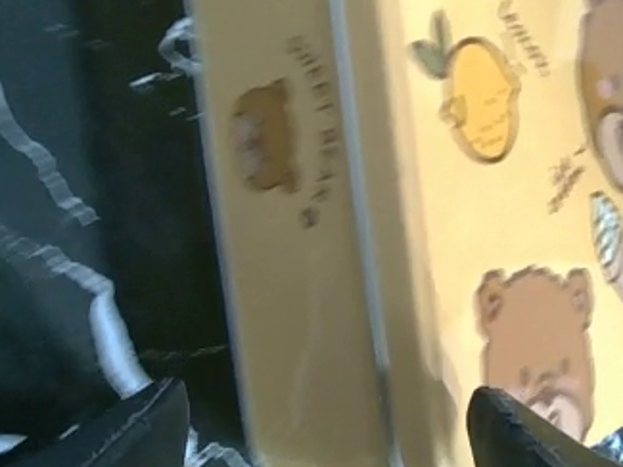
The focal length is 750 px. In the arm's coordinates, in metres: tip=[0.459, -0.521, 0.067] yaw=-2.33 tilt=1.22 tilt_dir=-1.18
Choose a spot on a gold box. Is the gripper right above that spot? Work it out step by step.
Gold box: pixel (436, 35)
Going straight down, the gripper lands at: (185, 411)
Gap right in the image: about 0.012 m
Gap up in the image: about 0.079 m
Image right, in the arm's axes = (cos(yaw), sin(yaw)) = (cos(-2.33), sin(-2.33)) = (-0.688, -0.725)
Image up, in the arm's axes = (-sin(yaw), cos(yaw)) = (0.725, -0.688)
Move = gap right * image right + gap up * image up = 0.012 * (-0.688, -0.725) + 0.079 * (0.725, -0.688) = (0.049, -0.063) m
New position = tip + move = (0.459, -0.521) + (0.049, -0.063) = (0.508, -0.584) m
Length of the move = sqrt(0.049^2 + (-0.063)^2) = 0.080 m
Lined up (within 0.02 m)? 0.080 >= 0.02, so no
